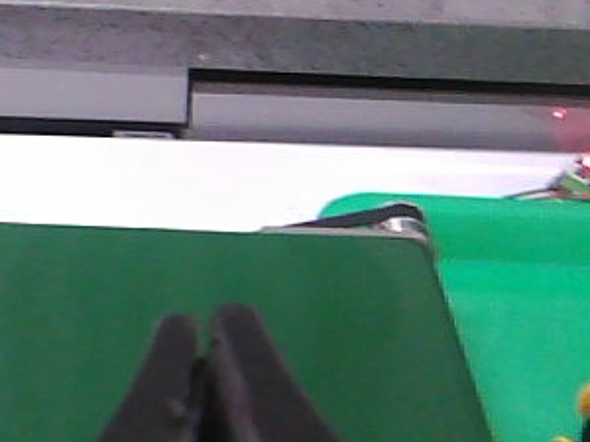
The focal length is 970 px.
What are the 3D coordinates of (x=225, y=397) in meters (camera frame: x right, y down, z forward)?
(-0.007, 0.016, 0.092)

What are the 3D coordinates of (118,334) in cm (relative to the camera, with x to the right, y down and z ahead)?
(-6.9, 4.5, 38.2)

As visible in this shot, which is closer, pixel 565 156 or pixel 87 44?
pixel 87 44

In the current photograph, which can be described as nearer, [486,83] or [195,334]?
[195,334]

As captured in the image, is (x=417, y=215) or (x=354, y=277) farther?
(x=417, y=215)

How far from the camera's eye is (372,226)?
18.17 inches

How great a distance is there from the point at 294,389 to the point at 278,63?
19.87 inches

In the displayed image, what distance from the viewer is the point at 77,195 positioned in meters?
0.562

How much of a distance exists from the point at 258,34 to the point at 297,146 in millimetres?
88

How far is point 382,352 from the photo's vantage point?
393 millimetres

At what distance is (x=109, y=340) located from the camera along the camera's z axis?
0.379 metres

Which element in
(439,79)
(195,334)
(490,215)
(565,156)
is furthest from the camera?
(565,156)

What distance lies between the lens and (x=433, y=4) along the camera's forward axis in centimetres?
60.0

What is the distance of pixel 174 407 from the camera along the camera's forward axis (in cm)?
9.0

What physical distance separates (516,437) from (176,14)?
11.50 inches

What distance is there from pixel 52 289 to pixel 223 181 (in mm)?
208

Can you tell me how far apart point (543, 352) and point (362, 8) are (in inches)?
8.81

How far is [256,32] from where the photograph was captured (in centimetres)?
57.3

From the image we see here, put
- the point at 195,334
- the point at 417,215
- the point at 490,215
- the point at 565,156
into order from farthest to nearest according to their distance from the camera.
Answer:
the point at 565,156, the point at 490,215, the point at 417,215, the point at 195,334

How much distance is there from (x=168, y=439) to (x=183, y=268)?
1.095 ft

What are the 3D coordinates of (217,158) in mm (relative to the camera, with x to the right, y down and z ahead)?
(-49, -39, 610)

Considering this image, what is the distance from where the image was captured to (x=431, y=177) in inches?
24.29

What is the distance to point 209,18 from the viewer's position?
56.4 centimetres
